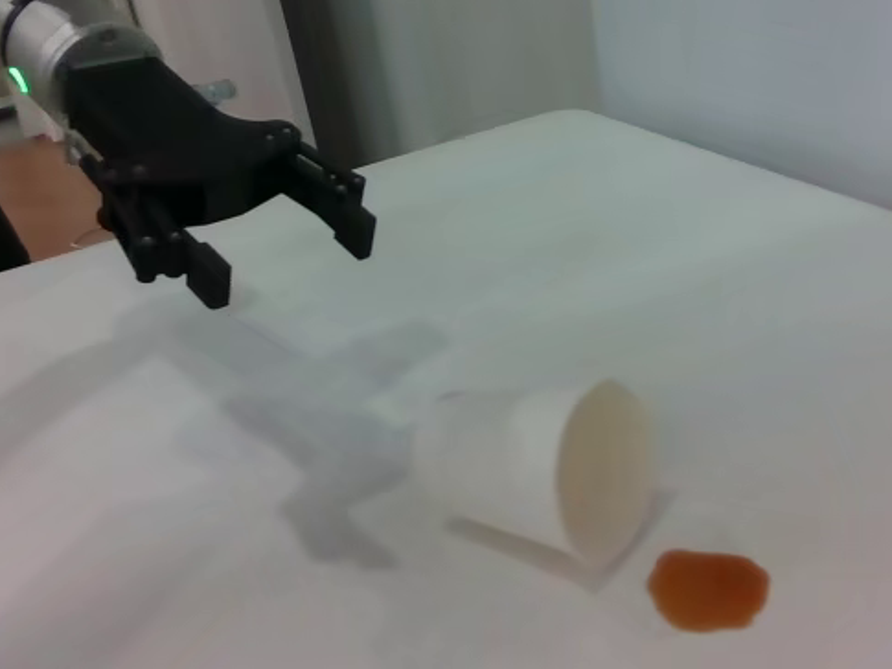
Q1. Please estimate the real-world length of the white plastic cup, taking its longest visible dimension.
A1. 10.6 centimetres

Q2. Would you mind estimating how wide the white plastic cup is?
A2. 6.4 centimetres

